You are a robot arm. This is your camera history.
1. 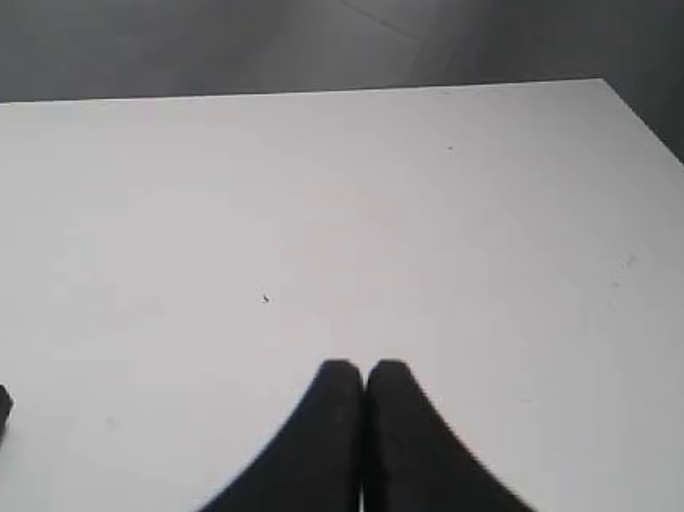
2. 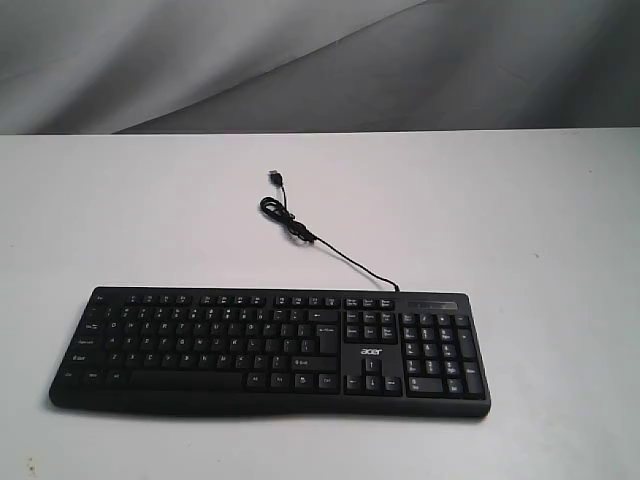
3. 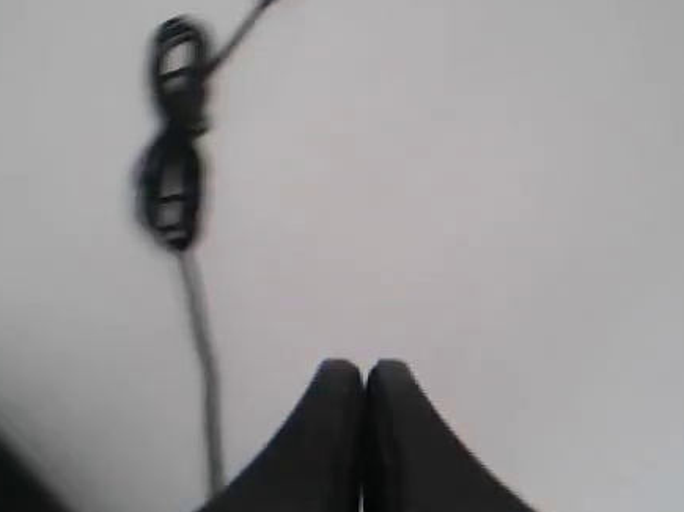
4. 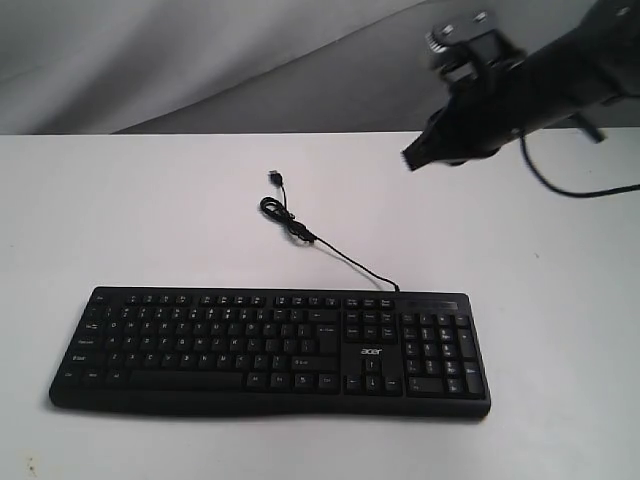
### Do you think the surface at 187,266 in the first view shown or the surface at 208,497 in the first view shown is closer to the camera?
the surface at 208,497 in the first view shown

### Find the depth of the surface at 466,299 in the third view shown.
11 in

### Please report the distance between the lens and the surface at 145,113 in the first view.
24 in

